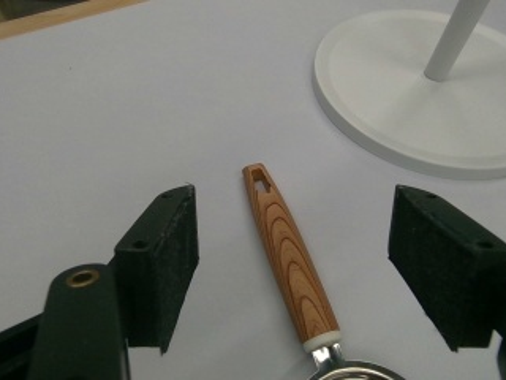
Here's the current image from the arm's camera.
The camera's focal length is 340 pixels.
- The long reddish-brown wooden utensil handle located at (305,298) — how wide is it in reality?
- ~0.021 meters.
